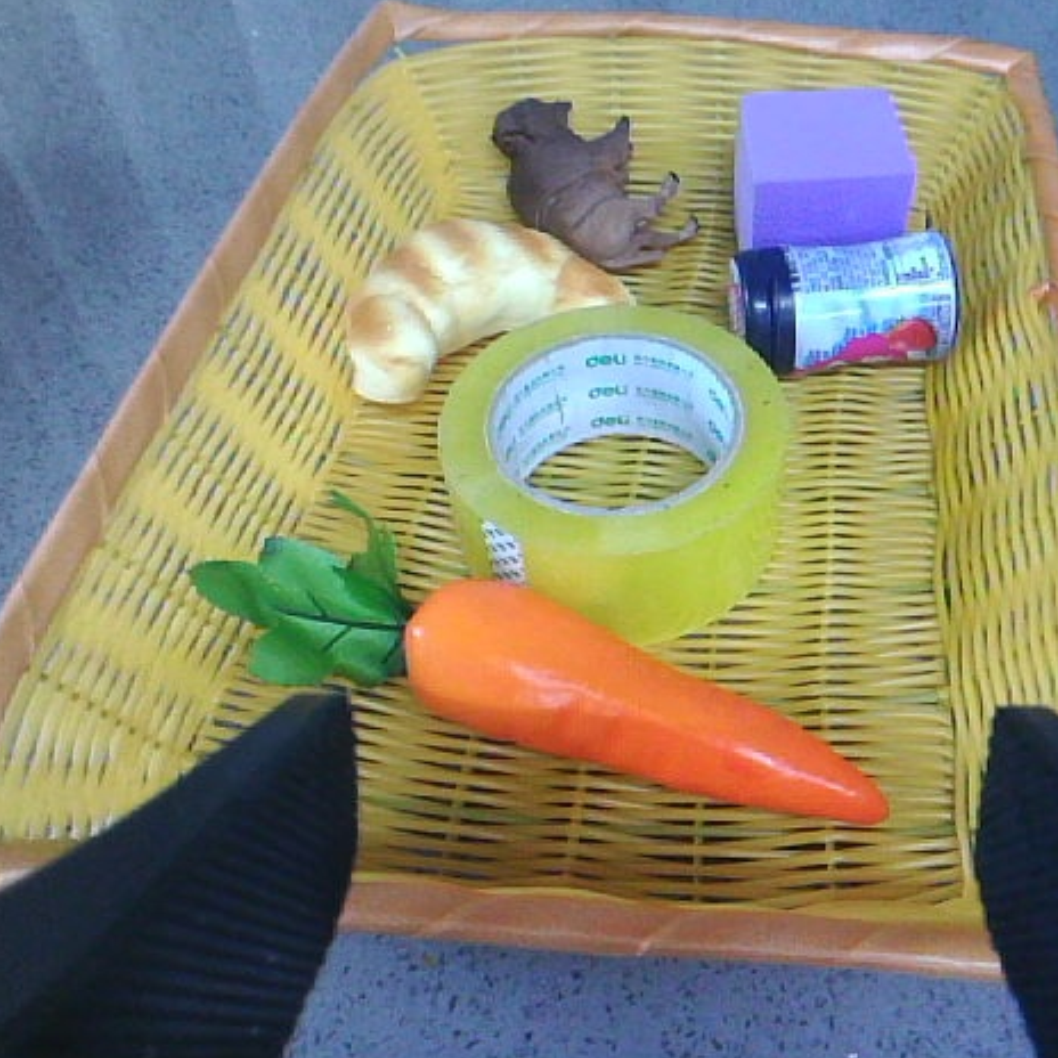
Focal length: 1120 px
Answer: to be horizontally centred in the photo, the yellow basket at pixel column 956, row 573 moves left.
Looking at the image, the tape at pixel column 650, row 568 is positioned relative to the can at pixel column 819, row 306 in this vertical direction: down.
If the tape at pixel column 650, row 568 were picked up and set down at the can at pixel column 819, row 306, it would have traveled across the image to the right.
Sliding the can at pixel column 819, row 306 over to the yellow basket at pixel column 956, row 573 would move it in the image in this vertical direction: down.
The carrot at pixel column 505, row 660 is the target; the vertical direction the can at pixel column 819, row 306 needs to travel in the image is down.
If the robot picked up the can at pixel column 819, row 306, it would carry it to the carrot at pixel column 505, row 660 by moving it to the left in the frame.
